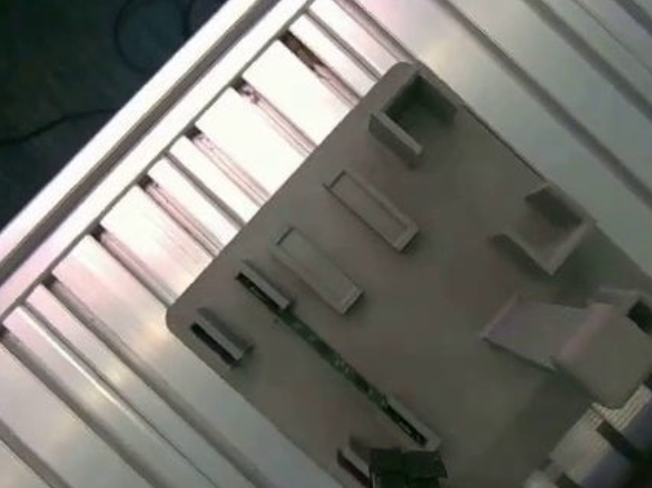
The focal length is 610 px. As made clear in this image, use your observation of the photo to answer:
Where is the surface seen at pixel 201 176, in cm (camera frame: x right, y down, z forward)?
(-7.2, -4.0, 36.1)

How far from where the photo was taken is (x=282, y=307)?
327 millimetres

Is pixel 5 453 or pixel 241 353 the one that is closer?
pixel 241 353

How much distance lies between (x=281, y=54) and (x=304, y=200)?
8.9 centimetres

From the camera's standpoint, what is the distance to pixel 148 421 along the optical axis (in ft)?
1.172

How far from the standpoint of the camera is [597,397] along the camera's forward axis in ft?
0.688

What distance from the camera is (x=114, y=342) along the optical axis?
361mm

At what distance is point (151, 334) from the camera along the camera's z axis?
358 millimetres

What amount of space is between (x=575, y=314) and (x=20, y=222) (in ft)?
1.000

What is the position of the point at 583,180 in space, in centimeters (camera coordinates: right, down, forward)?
(15.3, -3.7, 35.3)

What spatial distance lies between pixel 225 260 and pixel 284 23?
0.145 meters

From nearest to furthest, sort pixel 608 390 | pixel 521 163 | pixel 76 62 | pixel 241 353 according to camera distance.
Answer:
pixel 608 390 → pixel 241 353 → pixel 521 163 → pixel 76 62

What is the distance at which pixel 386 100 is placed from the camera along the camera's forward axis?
1.027ft

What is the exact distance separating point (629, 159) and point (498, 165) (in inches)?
3.20

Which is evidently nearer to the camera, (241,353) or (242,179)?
(241,353)

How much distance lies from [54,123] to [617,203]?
109.3 cm

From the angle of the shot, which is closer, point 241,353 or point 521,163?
point 241,353

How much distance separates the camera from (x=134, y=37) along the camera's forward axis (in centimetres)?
118.2

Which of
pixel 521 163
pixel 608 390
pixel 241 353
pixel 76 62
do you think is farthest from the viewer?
pixel 76 62

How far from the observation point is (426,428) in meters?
0.322

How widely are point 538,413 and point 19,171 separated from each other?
111.4cm

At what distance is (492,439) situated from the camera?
1.126 feet

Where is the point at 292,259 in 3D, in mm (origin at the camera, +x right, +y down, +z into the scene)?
(-18, 9, 339)
